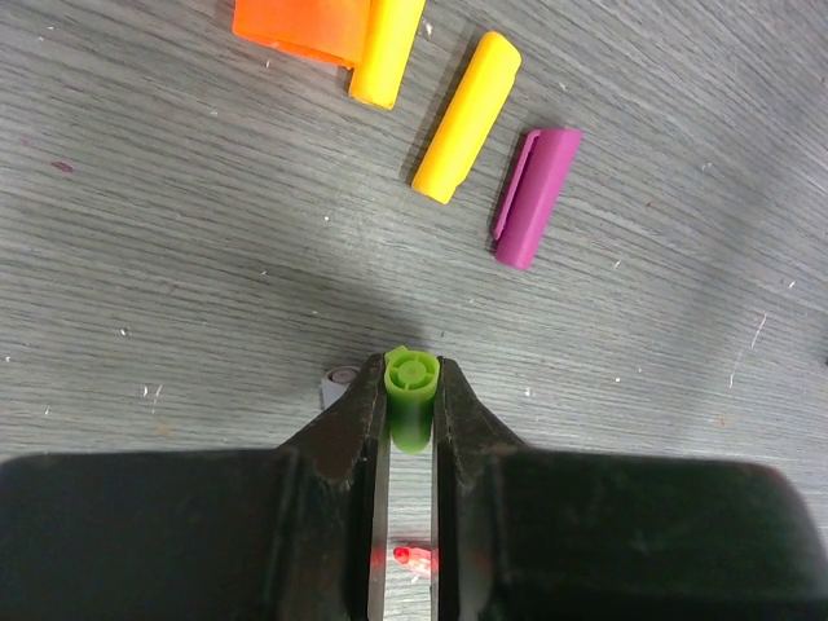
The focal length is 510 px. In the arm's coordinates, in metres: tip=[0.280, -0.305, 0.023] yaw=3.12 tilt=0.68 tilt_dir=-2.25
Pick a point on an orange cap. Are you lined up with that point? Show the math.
Orange cap: pixel (312, 29)
Where the gripper would land if lowered straight down: (396, 359)
Gap right in the image ≈ -0.026 m
Gap up in the image ≈ 0.085 m
Image right, in the arm's axes = (cos(yaw), sin(yaw)) = (cos(3.12), sin(3.12)) = (-1.000, 0.022)
Image up, in the arm's axes = (-sin(yaw), cos(yaw)) = (-0.022, -1.000)
Move = gap right × image right + gap up × image up = -0.026 × (-1.000, 0.022) + 0.085 × (-0.022, -1.000) = (0.024, -0.086) m
Goal = tip + move = (0.280, -0.305) + (0.024, -0.086) = (0.304, -0.391) m
Length of the move = √(0.024² + (-0.086)²) = 0.089 m
Lined up (within 0.02 m)? 0.089 ≥ 0.02, so no
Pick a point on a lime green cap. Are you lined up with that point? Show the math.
Lime green cap: pixel (412, 371)
Where the gripper would land if lowered straight down: (396, 359)
Gap right in the image ≈ -0.011 m (as if seen from straight overhead; perspective puts the point's pixel right of the landing spot)
Gap up in the image ≈ 0.014 m (as if seen from straight overhead; perspective puts the point's pixel below the landing spot)
Image right, in the arm's axes = (cos(yaw), sin(yaw)) = (cos(3.12), sin(3.12)) = (-1.000, 0.022)
Image up, in the arm's axes = (-sin(yaw), cos(yaw)) = (-0.022, -1.000)
Move = gap right × image right + gap up × image up = -0.011 × (-1.000, 0.022) + 0.014 × (-0.022, -1.000) = (0.011, -0.014) m
Goal = tip + move = (0.280, -0.305) + (0.011, -0.014) = (0.291, -0.319) m
Length of the move = √(0.011² + (-0.014)²) = 0.018 m
Lined up (within 0.02 m)? 0.018 < 0.02, so yes
